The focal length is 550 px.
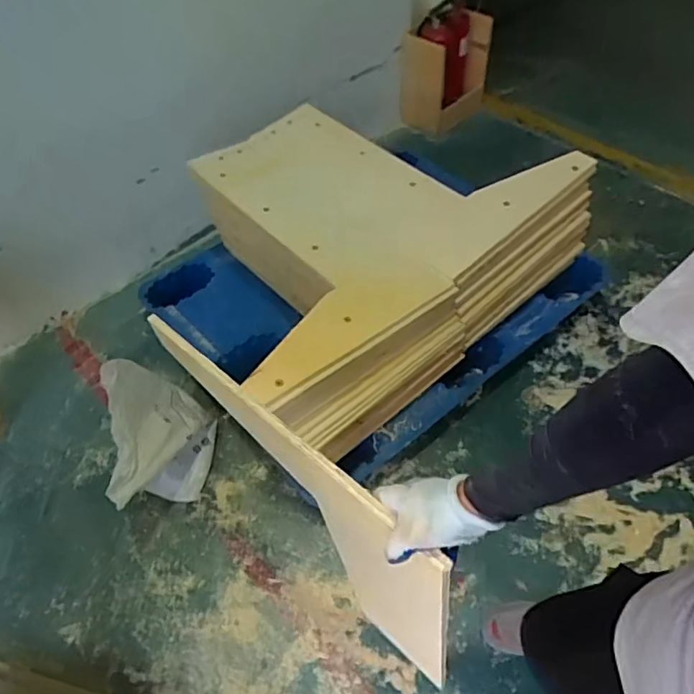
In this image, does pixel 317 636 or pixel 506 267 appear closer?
pixel 317 636

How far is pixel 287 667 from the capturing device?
4.169 feet

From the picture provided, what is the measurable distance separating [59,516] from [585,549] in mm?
1406

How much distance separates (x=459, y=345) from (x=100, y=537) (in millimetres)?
1097

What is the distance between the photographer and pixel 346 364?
118.4 cm

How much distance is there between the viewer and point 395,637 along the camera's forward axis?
50.42 inches

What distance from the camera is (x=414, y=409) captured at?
150.0 centimetres

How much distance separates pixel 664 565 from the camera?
1376mm

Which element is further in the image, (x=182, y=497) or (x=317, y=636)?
(x=182, y=497)

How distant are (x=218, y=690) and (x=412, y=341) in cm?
91.2

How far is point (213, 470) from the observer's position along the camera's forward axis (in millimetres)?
1602

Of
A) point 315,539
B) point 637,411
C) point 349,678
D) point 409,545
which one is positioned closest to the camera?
point 637,411

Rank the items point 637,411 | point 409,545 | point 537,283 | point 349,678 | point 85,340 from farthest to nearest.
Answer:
point 85,340 > point 537,283 > point 349,678 > point 409,545 > point 637,411

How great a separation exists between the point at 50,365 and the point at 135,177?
2.281 feet

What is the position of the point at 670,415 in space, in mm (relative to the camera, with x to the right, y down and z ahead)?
(241, 51, 412)

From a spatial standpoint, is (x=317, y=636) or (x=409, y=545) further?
(x=317, y=636)

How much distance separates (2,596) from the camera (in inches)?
55.38

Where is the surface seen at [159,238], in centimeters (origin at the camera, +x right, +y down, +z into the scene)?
(-69.4, -40.0, 204.8)

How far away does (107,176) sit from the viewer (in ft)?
6.064

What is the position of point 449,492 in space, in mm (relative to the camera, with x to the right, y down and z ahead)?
(98, 139, 529)

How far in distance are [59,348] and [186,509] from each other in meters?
0.818

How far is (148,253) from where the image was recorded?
205.0 centimetres

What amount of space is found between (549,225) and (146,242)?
138.1cm
